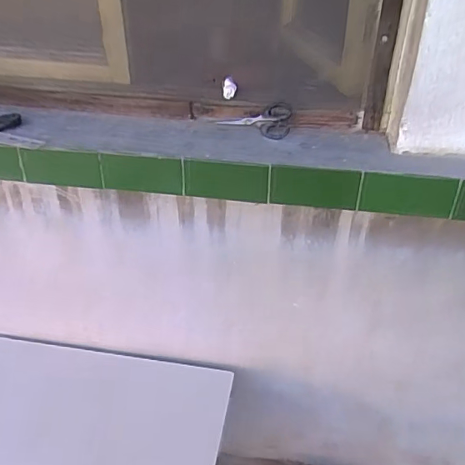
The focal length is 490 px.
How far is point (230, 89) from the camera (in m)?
0.873
